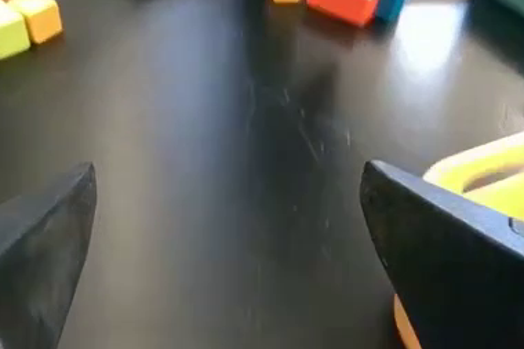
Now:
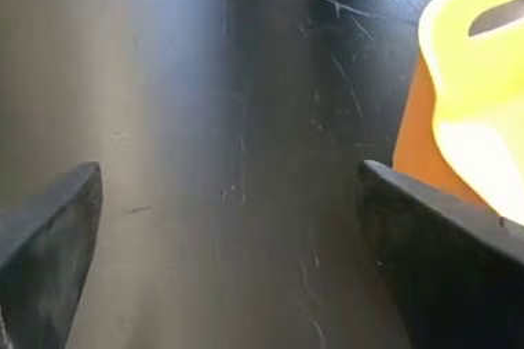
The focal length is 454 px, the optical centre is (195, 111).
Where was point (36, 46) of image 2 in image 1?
[75, 151]
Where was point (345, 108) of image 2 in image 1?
[348, 235]
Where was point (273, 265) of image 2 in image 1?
out of view
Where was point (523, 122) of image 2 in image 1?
hidden
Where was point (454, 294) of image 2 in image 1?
on the gripper
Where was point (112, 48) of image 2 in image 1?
[142, 160]
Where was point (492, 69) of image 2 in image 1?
hidden
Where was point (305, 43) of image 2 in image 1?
[315, 167]
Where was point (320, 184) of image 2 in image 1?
[322, 309]
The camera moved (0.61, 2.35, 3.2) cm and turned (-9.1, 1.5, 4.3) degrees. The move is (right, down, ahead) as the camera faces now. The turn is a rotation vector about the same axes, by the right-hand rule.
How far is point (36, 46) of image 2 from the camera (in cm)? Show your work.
Same point in image 1: (75, 151)
Lens distortion: small
With the camera's turn undone = (75, 151) rotated by (9.1, -1.5, -4.3) degrees = (63, 88)
Parallax in y = 88 - 46 = 42 px
Pixels from centre = 88 - 111 = -23 px
Depth = (focal length · move down - pixels from centre · move ahead) / parallax = (454 · 2.35 - (-23) · 3.2) / 42 = (1066.9 - (-73.6)) / 42 = 1140.5 / 42 = 27.2 cm
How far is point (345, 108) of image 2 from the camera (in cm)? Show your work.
Same point in image 1: (348, 235)
Lens distortion: small
With the camera's turn undone = (348, 235) rotated by (9.1, -1.5, -4.3) degrees = (337, 149)
Parallax in y = 149 - 108 = 41 px
Pixels from centre = 149 - 111 = 38 px
Depth = (focal length · move down - pixels from centre · move ahead) / parallax = (454 · 2.35 - 38 · 3.2) / 41 = (1066.9 - 121.6) / 41 = 945.3 / 41 = 23.1 cm
